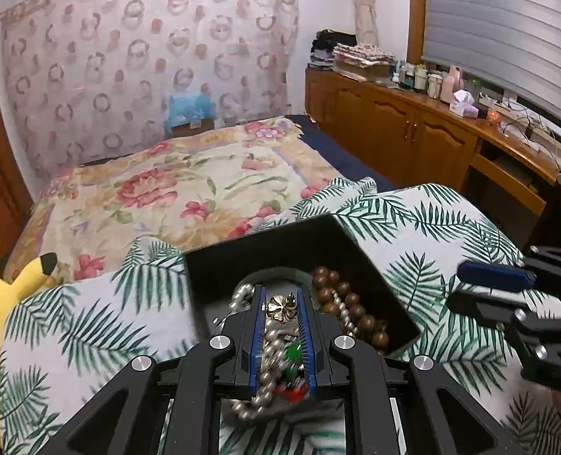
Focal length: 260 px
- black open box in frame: Yes.
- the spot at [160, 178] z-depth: 0.942 meters.
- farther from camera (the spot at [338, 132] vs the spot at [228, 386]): The spot at [338, 132].
